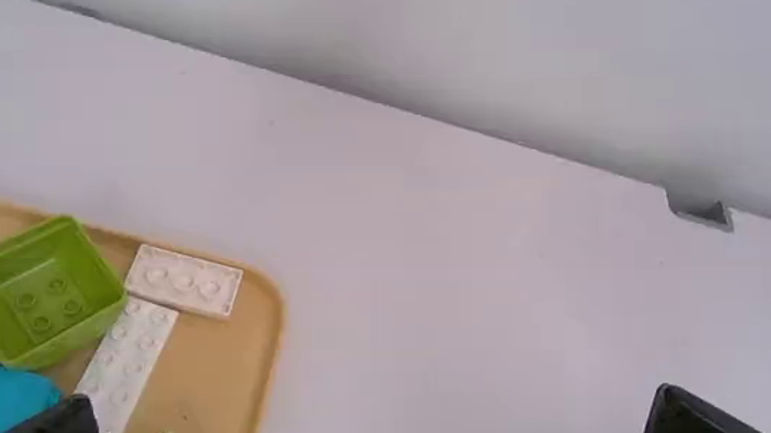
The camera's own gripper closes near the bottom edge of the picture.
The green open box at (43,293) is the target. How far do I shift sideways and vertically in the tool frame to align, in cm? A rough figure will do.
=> 18 cm left, then 10 cm down
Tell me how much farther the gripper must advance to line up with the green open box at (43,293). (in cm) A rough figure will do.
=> 19 cm
